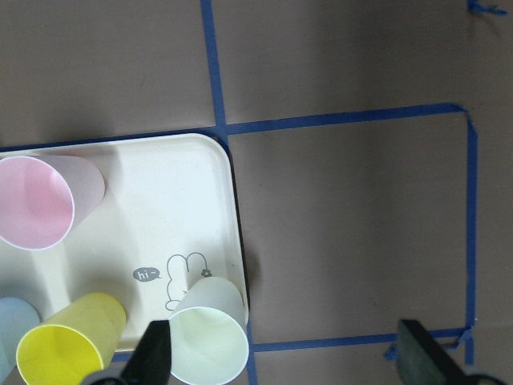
Q1. Turning the photo upside down by spinning it 180 degrees, on which side would the IKEA cup at pixel (49,192) appear, right or left?
A1. Right

Q2. To blur out the tray at pixel (161,233) for privacy, which half of the image should I blur, left or right?
A2. Left

Q3. Relative to the IKEA cup at pixel (49,192), is a rightward gripper move in the camera view a move away from or toward it?
A3. Away from

